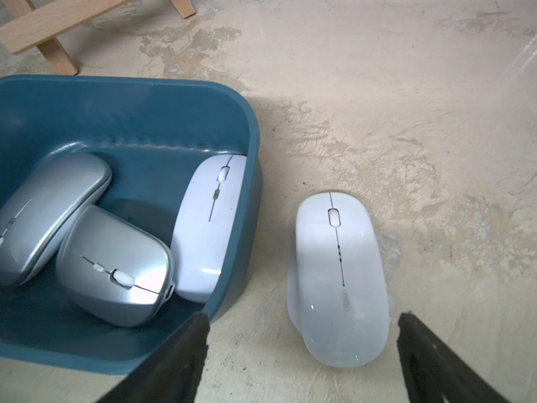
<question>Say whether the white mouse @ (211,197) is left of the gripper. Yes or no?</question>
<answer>Yes</answer>
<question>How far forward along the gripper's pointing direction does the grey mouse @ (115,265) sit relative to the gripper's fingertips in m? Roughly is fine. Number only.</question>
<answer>0.06</answer>
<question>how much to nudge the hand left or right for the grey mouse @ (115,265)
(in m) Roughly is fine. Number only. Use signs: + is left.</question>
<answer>+0.13</answer>
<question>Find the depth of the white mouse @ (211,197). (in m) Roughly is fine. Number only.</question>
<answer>0.17</answer>
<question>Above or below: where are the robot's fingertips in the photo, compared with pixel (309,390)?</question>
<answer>Above</answer>
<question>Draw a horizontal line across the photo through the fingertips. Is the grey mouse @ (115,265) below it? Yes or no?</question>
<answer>No</answer>
